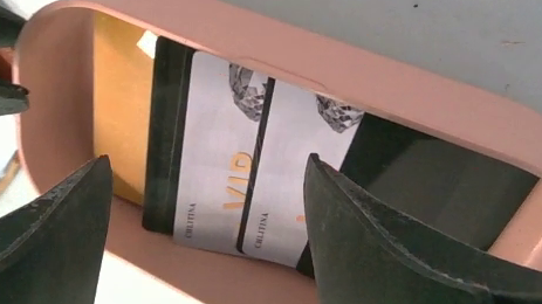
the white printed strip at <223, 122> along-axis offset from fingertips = 2.5 centimetres
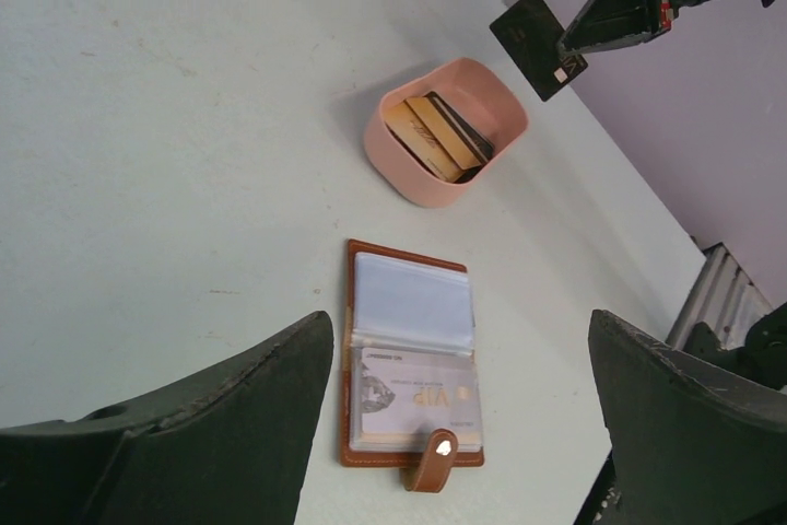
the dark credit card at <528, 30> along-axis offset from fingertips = 35.7 centimetres
